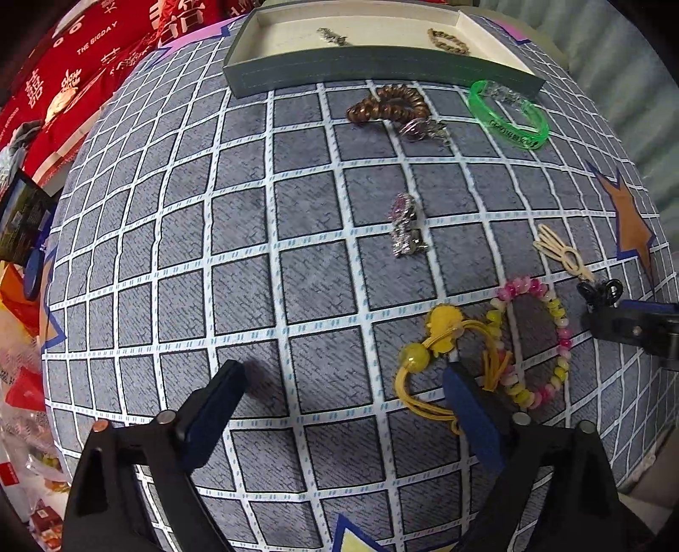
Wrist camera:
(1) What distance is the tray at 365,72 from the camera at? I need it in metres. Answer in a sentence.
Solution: From the lens, the tray at 365,72 is about 0.154 m away.
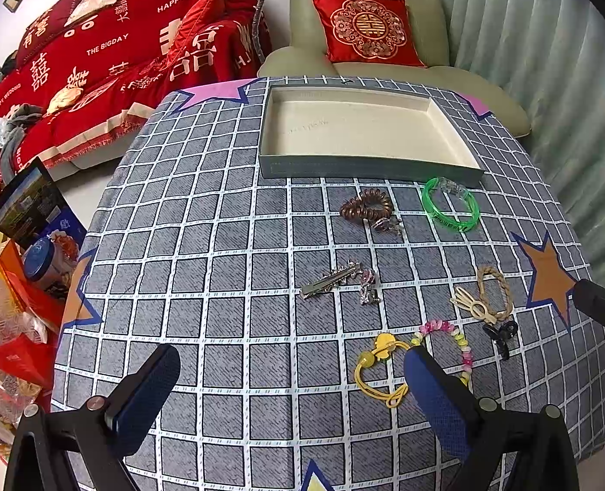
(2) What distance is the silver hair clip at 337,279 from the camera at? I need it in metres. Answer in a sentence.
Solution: From the lens, the silver hair clip at 337,279 is about 0.236 m away.
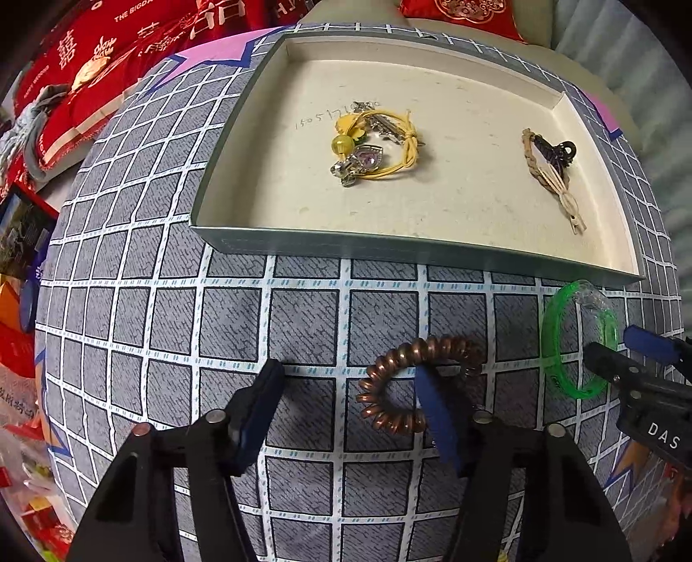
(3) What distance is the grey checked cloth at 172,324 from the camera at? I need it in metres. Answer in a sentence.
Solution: From the lens, the grey checked cloth at 172,324 is about 0.111 m away.
